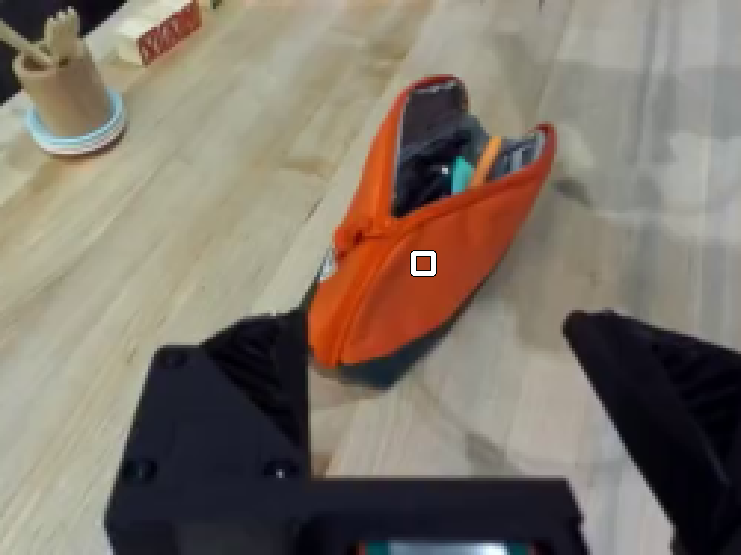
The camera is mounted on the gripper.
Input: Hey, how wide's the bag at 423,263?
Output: ~10.1 cm
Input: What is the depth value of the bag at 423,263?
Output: ~32.1 cm
